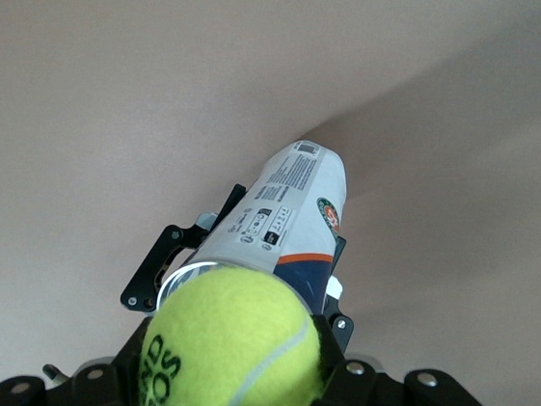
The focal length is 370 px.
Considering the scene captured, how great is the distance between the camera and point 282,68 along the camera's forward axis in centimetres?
29.8

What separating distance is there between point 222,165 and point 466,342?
0.964 feet

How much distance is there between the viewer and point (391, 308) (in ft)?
1.21

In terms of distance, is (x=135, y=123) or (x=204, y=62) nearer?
(x=204, y=62)

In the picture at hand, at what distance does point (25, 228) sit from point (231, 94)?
314mm

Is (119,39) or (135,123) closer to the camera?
(119,39)

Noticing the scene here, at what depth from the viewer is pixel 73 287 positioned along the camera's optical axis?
461 millimetres

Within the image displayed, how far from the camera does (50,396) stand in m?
0.11

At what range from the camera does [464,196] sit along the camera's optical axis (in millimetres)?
311

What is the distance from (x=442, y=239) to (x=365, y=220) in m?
0.07

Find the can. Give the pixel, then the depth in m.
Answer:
(286,223), 0.160 m

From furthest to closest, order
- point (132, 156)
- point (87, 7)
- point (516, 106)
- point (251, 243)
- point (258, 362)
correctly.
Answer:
point (132, 156)
point (87, 7)
point (516, 106)
point (251, 243)
point (258, 362)

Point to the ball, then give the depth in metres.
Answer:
(233, 348), 0.106 metres

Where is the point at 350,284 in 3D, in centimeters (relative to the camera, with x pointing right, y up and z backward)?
(7.8, -7.9, -36.8)

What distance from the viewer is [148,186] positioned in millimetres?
368

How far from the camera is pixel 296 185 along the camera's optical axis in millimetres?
197

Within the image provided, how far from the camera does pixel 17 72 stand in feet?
1.14

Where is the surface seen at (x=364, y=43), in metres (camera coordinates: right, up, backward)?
(0.070, 0.120, -0.278)

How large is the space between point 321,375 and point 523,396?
38.6 cm
